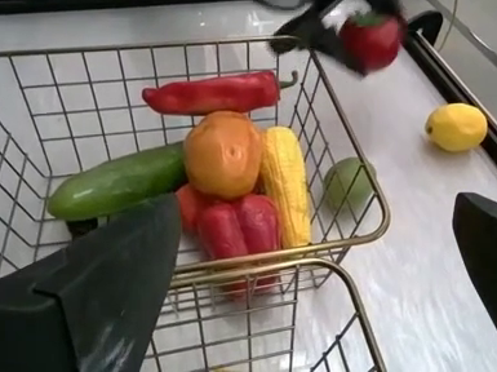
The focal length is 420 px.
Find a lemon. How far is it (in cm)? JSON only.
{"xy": [456, 124], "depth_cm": 44.7}
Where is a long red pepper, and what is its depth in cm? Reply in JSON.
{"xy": [240, 93], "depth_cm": 36.7}
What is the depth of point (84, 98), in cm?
48.6
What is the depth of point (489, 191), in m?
0.435
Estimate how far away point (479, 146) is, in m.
0.479
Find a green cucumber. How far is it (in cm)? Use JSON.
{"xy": [142, 176], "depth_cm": 35.8}
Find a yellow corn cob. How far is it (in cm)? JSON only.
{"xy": [283, 165], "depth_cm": 36.2}
